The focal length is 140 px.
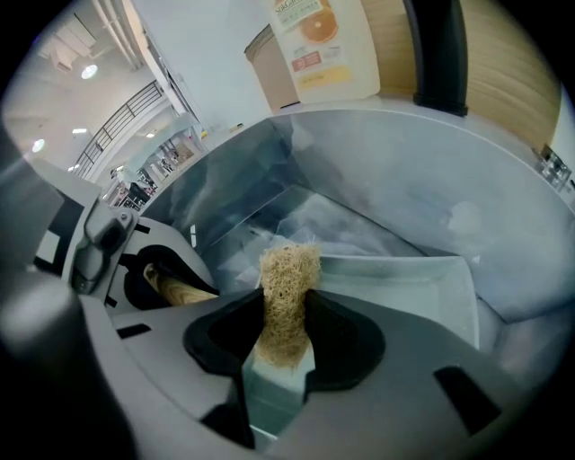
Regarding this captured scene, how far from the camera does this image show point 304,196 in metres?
0.240

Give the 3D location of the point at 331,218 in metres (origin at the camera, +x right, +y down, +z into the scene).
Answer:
(0.064, -0.010, 0.191)

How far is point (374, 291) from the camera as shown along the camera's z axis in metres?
0.115

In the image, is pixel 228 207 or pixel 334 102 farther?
pixel 228 207

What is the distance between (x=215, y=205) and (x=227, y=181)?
43 mm

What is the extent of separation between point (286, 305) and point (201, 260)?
10.3cm

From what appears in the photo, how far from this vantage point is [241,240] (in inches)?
8.57

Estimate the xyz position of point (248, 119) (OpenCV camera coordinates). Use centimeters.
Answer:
(-18.0, -49.5, 52.4)

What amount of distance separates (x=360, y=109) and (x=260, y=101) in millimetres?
490

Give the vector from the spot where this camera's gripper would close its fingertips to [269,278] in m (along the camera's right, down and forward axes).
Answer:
(-0.006, -0.014, -0.011)

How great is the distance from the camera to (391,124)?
2.75 inches

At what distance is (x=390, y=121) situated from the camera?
2.72 inches

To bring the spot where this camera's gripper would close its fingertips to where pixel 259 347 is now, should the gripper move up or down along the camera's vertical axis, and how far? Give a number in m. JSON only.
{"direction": "down", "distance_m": 0.048}

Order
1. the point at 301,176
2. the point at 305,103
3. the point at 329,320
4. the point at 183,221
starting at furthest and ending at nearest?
the point at 301,176, the point at 183,221, the point at 305,103, the point at 329,320

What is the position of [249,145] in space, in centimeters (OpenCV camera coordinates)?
(-5.7, -12.0, 18.4)

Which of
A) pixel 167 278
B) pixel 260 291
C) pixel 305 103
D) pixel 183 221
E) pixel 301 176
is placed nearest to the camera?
pixel 260 291

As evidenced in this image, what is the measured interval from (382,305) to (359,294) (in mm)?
25

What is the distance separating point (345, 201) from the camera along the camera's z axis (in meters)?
0.184

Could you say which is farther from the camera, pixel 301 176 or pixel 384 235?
pixel 301 176

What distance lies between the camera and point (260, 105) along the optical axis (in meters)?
0.394

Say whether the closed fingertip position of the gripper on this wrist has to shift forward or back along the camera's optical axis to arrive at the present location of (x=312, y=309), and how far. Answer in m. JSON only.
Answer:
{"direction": "back", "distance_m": 0.025}

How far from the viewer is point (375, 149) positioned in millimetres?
96

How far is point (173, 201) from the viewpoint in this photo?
15.9 cm

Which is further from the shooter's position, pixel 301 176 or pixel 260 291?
pixel 301 176

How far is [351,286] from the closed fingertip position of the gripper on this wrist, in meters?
0.077

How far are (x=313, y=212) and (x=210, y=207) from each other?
0.163 m

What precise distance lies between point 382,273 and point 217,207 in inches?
9.41
